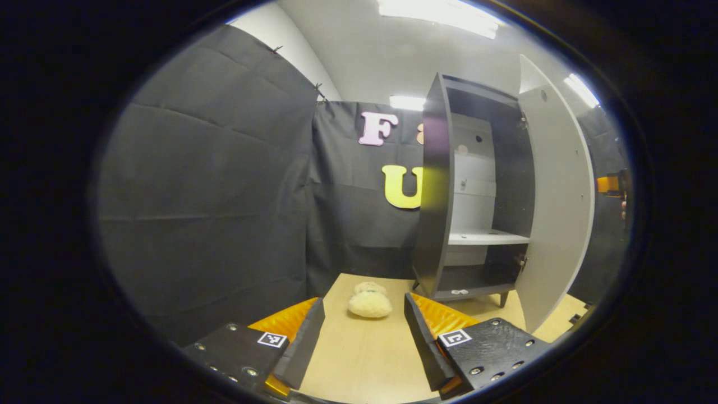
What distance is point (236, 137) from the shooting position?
62.6 cm

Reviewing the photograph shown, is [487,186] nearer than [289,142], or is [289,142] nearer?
[487,186]

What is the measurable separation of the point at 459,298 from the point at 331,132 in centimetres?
137.2

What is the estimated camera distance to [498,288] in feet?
1.466

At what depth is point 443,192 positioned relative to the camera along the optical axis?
505mm

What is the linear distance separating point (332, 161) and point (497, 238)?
108.8cm

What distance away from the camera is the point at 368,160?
49.18 inches

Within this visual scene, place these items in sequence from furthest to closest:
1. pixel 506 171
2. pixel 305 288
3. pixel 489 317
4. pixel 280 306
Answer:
pixel 305 288 → pixel 280 306 → pixel 506 171 → pixel 489 317

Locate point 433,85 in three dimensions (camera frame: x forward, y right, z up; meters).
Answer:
(0.538, 0.308, 0.570)

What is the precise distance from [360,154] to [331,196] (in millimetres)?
407

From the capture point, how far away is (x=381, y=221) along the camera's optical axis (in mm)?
1176

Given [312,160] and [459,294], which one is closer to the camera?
[459,294]

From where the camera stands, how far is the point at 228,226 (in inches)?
24.72

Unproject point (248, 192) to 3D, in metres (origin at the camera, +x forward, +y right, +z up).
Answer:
(0.733, -0.529, 0.073)

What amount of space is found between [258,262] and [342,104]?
1.456m

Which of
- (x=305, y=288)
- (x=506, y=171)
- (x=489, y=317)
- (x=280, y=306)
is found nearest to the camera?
(x=489, y=317)

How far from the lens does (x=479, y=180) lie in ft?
2.449

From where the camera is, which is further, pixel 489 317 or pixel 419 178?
pixel 419 178

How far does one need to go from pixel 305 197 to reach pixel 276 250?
1.465 ft

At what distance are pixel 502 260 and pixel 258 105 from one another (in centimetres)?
145.7

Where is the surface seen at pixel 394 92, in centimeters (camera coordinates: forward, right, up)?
(232.4, 55.2, 206.5)

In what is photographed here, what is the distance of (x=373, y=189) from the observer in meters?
1.209

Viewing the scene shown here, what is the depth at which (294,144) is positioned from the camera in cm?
104.6
